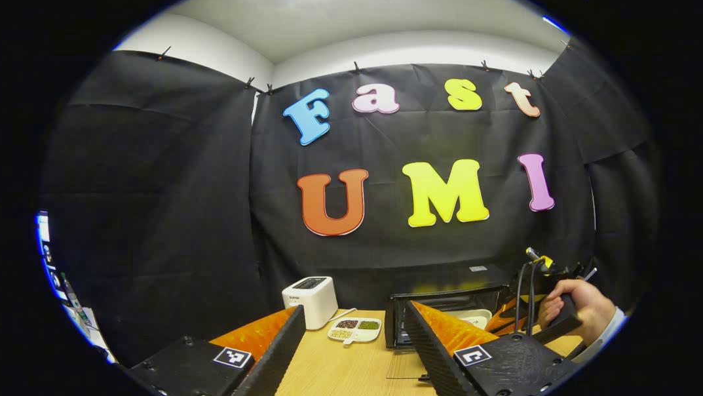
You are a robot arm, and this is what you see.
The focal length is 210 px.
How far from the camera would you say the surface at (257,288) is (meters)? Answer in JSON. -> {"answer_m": 0.764}
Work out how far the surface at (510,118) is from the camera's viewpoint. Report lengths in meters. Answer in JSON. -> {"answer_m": 0.707}
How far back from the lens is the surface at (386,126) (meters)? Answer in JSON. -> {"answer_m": 0.885}
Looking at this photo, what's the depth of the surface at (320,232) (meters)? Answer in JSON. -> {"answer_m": 0.832}
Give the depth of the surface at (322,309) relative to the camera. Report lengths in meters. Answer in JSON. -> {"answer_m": 0.551}
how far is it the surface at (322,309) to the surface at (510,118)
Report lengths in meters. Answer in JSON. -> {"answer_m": 1.188}
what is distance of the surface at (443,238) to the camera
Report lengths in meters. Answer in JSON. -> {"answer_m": 0.716}
